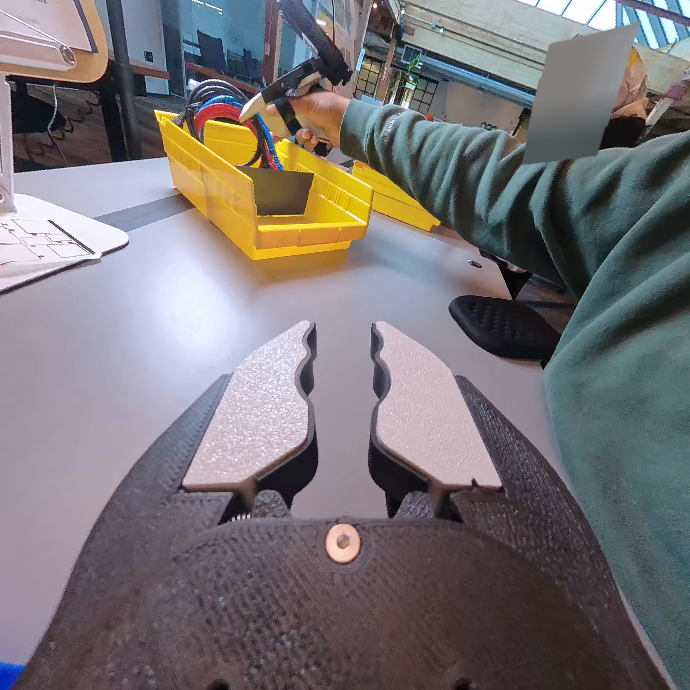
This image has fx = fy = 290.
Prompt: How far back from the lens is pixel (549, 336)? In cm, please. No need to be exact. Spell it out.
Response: Forty-three centimetres

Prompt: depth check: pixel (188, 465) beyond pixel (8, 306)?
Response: No

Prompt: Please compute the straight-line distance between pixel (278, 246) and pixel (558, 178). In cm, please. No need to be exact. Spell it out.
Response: Thirty-six centimetres

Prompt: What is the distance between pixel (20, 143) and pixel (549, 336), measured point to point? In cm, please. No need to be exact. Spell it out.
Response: Two hundred seventy-two centimetres

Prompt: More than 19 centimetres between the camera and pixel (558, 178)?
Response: Yes

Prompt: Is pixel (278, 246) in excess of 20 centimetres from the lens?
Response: Yes

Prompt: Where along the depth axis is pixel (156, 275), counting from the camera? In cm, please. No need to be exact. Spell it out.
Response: Thirty-one centimetres

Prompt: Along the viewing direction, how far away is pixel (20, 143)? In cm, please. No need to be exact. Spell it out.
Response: One hundred sixty-five centimetres

